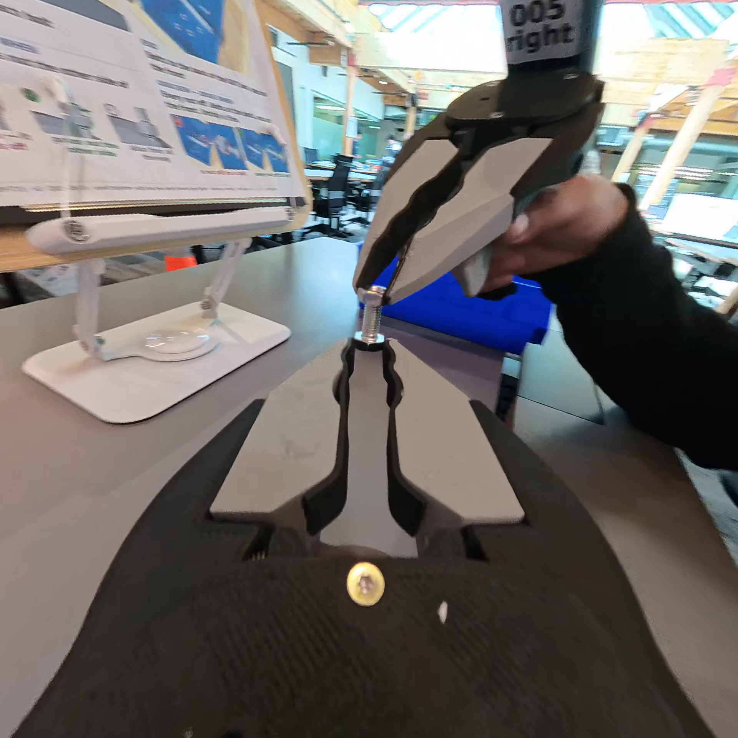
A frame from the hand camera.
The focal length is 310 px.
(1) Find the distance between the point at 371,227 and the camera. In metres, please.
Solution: 0.145 m.
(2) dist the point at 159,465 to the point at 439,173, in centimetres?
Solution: 26.5 cm.
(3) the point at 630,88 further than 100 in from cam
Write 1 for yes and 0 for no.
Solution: 1
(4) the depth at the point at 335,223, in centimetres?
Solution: 425.9 cm.
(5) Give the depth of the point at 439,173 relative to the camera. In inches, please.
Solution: 5.9 in.
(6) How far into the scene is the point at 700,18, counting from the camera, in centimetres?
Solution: 422.7 cm.
